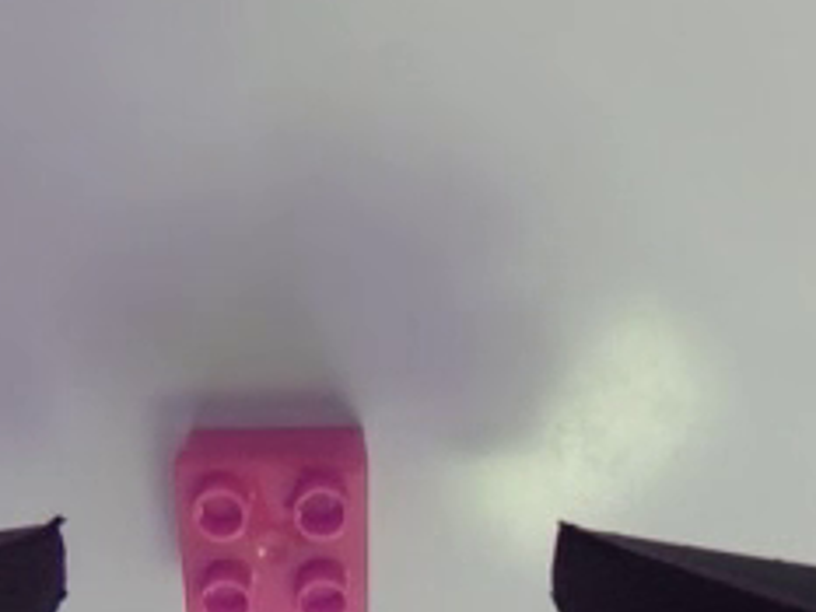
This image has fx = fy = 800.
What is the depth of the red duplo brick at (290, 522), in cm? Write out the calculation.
True span ≈ 3.1 cm
Edges: (176, 522), (365, 522)
Apparent span = 365 - 176 = 189 px
Depth = focal length * true span / apparent span = 800 * 3.1 / 189 = 13.1 cm
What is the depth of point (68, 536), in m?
0.149
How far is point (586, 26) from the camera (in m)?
0.132
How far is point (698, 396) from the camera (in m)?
0.143
